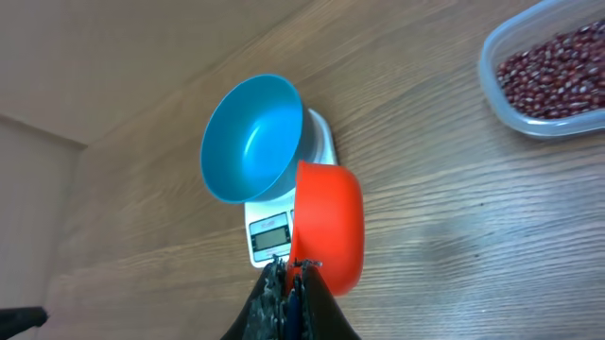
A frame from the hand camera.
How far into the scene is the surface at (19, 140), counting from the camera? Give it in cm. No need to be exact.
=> 81 centimetres
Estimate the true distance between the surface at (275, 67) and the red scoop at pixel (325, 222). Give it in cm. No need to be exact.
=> 48 centimetres
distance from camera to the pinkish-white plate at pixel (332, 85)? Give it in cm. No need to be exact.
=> I can't answer that: there isn't a pinkish-white plate in the photo.
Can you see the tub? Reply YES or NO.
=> YES
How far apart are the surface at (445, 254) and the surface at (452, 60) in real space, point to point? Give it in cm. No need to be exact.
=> 23 centimetres
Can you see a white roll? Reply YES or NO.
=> NO
